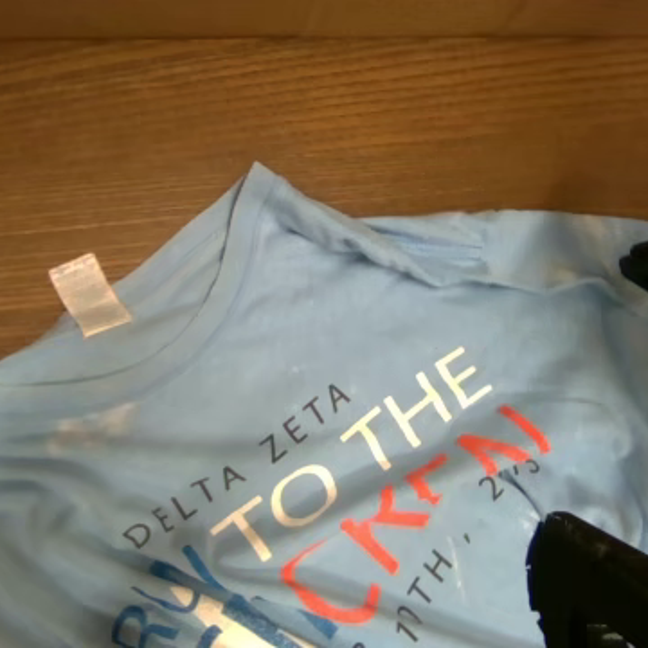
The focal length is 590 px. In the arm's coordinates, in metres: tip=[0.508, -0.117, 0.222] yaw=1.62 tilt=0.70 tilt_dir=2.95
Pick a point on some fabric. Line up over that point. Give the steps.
Fabric: pixel (261, 470)
Where the gripper would land: (172, 481)
Gap right in the picture ≈ 0.047 m
Gap up in the picture ≈ 0.005 m
Picture right, in the arm's axes = (cos(yaw), sin(yaw)) = (cos(1.62), sin(1.62)) = (-0.049, 0.999)
Picture up, in the arm's axes = (-sin(yaw), cos(yaw)) = (-0.999, -0.049)
Move = gap right × picture right + gap up × picture up = 0.047 × (-0.049, 0.999) + 0.005 × (-0.999, -0.049) = (-0.007, 0.047) m
Target = tip + move = (0.508, -0.117) + (-0.007, 0.047) = (0.501, -0.070) m
Distance to move = √((-0.007)² + 0.047²) = 0.048 m
Lined up before the move (within 0.02 m)? 0.048 ≥ 0.02, so no
